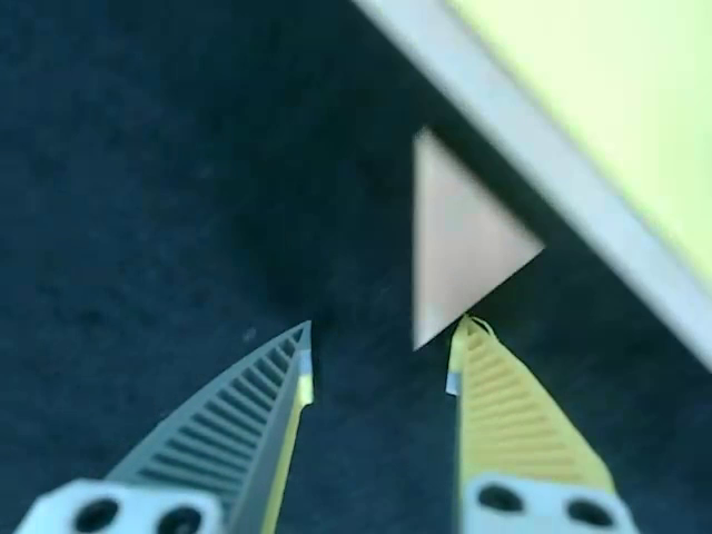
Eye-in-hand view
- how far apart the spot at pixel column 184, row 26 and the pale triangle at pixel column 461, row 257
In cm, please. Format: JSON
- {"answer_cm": 7.7}
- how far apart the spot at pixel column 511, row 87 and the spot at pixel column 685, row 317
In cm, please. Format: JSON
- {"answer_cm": 6.9}
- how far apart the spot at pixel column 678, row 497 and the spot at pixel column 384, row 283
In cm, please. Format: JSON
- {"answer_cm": 10.5}
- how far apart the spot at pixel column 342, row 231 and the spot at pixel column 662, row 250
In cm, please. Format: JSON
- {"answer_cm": 7.2}
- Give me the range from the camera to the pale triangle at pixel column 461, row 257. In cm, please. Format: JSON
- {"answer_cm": 11.8}
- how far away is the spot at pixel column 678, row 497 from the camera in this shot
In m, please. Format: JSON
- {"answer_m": 0.141}
